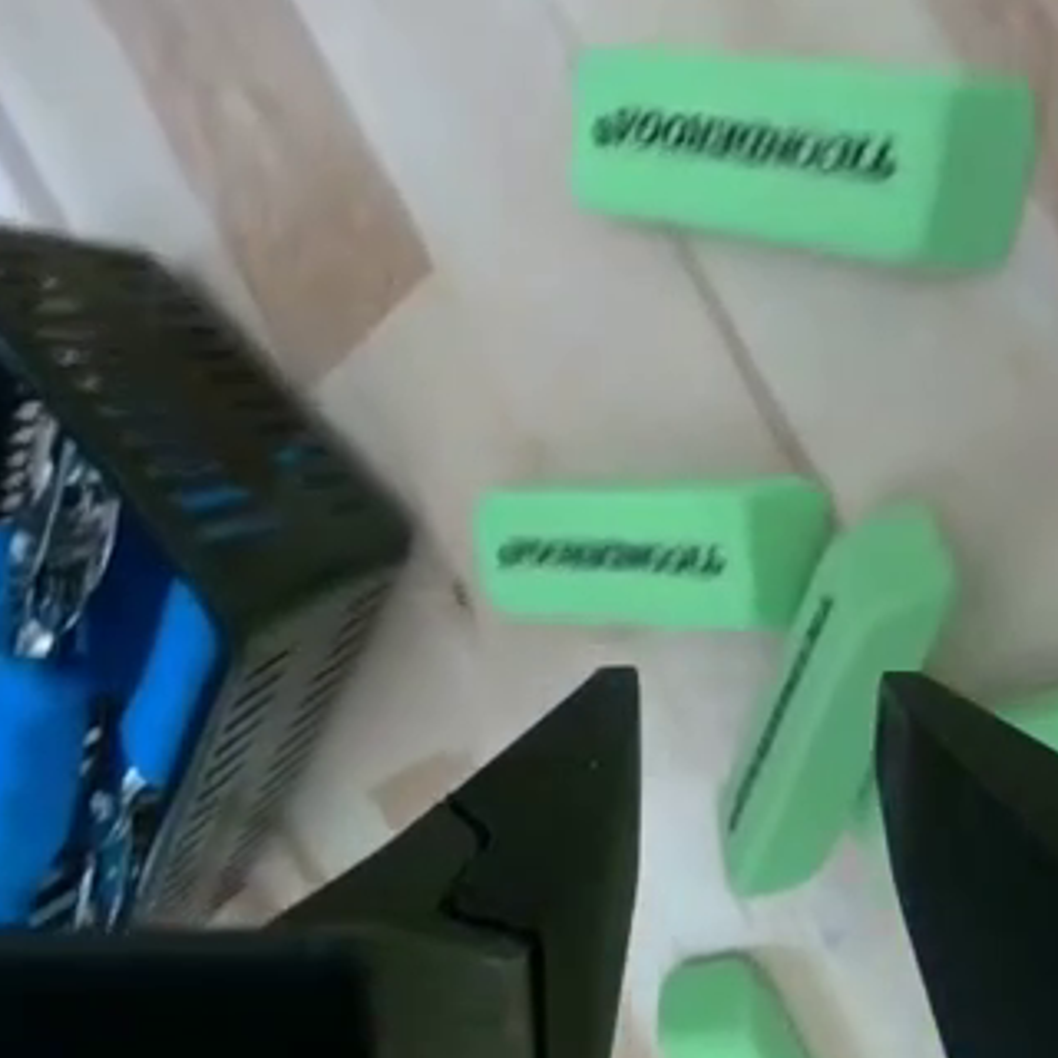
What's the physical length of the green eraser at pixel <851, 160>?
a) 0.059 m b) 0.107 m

a

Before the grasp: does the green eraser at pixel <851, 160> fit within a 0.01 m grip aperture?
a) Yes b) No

b

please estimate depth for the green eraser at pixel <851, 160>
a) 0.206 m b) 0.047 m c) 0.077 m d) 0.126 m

d

